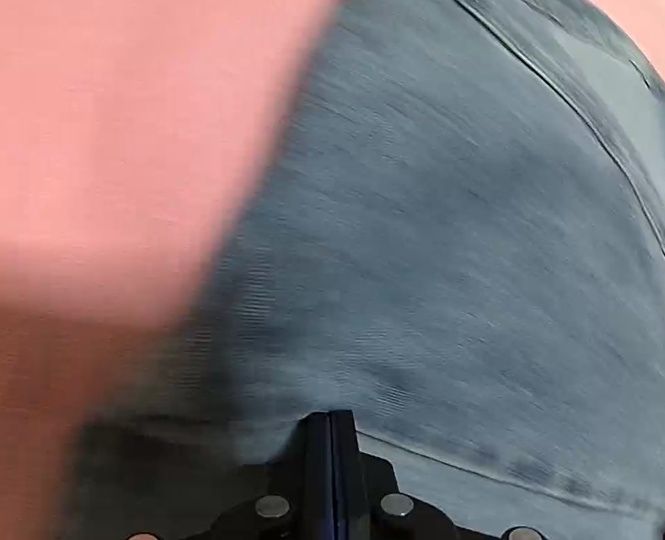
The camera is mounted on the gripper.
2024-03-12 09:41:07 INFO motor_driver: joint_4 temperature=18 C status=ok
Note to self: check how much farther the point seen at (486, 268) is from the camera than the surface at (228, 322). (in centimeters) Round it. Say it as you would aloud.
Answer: three centimetres
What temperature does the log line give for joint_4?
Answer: The log line gives a temperature of 18 C for joint_4.
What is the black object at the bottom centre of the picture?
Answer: It is the robot's or hand-held tool's gripper, with its jaws close together.
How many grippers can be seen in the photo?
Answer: There is one gripper.
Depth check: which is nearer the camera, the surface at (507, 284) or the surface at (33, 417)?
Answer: the surface at (33, 417)
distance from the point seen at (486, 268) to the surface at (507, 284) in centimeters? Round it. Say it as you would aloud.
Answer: one centimetre
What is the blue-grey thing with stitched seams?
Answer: A piece of denim clothing
